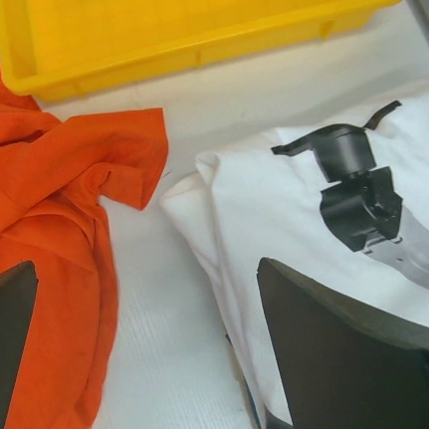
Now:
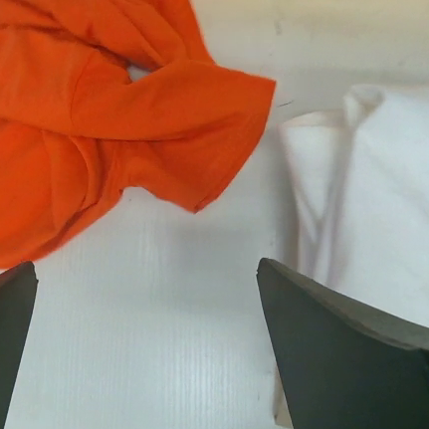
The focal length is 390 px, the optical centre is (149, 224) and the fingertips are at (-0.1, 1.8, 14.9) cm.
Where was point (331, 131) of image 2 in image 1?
[199, 192]
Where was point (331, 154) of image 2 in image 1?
[206, 209]
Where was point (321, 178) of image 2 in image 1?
[206, 232]
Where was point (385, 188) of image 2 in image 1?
[252, 224]
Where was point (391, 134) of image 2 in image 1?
[239, 182]
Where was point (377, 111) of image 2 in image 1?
[220, 170]
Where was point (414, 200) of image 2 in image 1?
[277, 226]
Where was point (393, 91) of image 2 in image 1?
[225, 150]
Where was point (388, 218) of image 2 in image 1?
[264, 247]
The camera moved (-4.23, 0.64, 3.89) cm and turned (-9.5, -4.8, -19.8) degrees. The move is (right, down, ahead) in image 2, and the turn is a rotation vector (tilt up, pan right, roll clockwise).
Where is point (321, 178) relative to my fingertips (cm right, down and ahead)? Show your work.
In image 1: (206, 232)
Lens distortion: small
Corrected for the turn = (206, 232) rotated by (9.5, 4.8, 19.8) degrees = (245, 193)
Parallax in x = 245 - 321 = -76 px
Pixels from centre = 245 - 149 = 96 px
Depth = (focal length × move right - pixels from centre × move ahead) / parallax = (390 × (-4.23) - 96 × 3.89) / (-76) = (-1649.7 - 373.44) / (-76) = -2023.14 / (-76) = 26.6 cm
Right of the camera ≈ 11.9 cm
Down from the camera ≈ -3.1 cm
Offset = (right, down, depth) - fingertips = (11.9, -3.1, 26.6) - (-0.1, 1.8, 14.9) = (12.0, -4.9, 11.7) cm
Would the fingertips close on that exact spot? no
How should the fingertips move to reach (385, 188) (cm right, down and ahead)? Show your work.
In image 1: (252, 224)
Lens distortion: small
Corrected for the turn = (252, 224) rotated by (9.5, 4.8, 19.8) degrees = (293, 201)
Parallax in x = 293 - 385 = -92 px
Pixels from centre = 293 - 149 = 144 px
Depth = (focal length × move right - pixels from centre × move ahead) / parallax = (390 × (-4.23) - 144 × 3.89) / (-92) = (-1649.7 - 560.16) / (-92) = -2209.86 / (-92) = 24.0 cm
Right of the camera ≈ 14.7 cm
Down from the camera ≈ -2.2 cm
Offset = (right, down, depth) - fingertips = (14.7, -2.2, 24.0) - (-0.1, 1.8, 14.9) = (14.8, -4.0, 9.1) cm
Would the fingertips close on that exact spot? no
